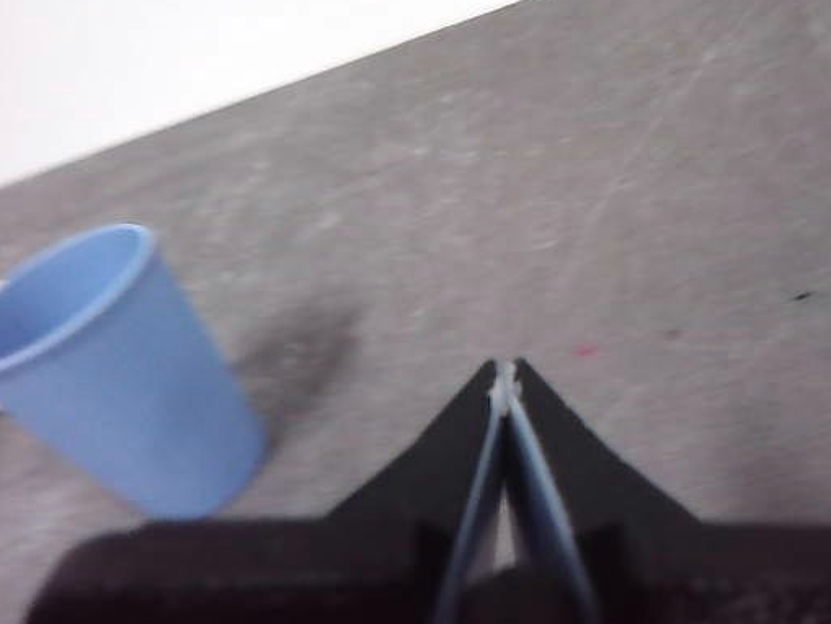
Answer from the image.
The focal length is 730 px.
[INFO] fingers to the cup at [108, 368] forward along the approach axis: 4 in
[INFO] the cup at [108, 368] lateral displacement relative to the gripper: left: 5 in
